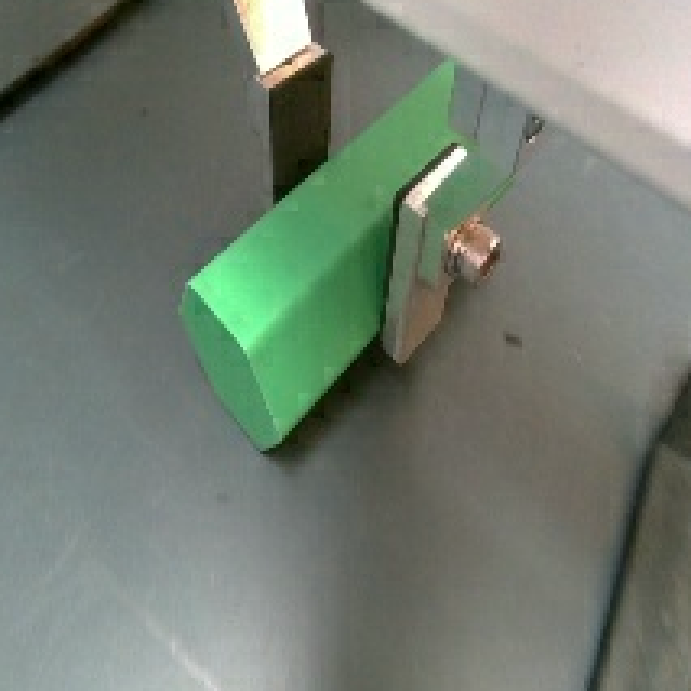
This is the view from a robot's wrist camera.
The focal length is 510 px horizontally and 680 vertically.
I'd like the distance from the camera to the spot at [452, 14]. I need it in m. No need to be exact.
0.07 meters.

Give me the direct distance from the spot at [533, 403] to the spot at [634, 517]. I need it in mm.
33 millimeters.

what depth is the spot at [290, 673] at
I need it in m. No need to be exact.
0.11 meters.

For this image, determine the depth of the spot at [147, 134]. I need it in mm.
200 millimeters.

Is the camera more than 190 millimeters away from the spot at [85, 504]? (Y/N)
N.

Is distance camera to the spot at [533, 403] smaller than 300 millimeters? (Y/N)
Y.

